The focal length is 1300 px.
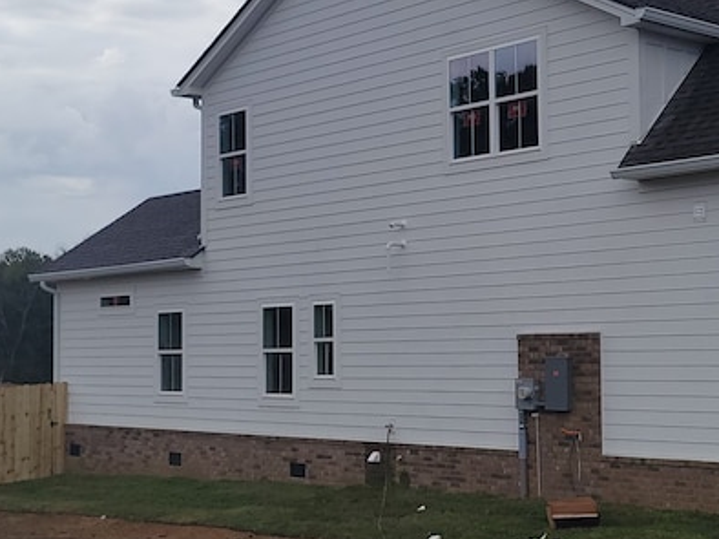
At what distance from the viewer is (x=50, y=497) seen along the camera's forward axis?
2017 centimetres

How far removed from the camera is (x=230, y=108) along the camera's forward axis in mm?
20584

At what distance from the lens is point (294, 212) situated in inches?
757

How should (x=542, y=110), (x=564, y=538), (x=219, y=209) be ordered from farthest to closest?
(x=219, y=209) > (x=542, y=110) > (x=564, y=538)

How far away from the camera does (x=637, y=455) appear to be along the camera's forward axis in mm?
14208

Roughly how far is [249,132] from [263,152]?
520mm

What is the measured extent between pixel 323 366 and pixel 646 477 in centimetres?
595

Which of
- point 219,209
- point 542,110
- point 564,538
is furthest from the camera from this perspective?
point 219,209

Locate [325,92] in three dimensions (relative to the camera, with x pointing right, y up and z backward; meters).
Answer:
(-0.49, 2.57, -18.87)

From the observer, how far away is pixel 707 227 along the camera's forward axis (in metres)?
13.6

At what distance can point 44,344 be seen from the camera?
2633 inches

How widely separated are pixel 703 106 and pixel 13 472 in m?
14.3

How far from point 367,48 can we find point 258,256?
3739 mm

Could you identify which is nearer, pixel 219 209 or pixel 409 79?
pixel 409 79

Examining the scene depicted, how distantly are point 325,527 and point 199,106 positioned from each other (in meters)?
8.86

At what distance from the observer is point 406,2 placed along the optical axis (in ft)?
57.9

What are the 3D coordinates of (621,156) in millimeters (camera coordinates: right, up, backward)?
(2979, 1289, -14585)

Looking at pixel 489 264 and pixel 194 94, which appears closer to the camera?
pixel 489 264

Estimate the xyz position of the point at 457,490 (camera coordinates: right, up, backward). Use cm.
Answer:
(125, -281, -1651)

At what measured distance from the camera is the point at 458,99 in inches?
661

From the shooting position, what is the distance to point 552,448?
15272 mm

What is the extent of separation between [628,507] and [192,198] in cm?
1366
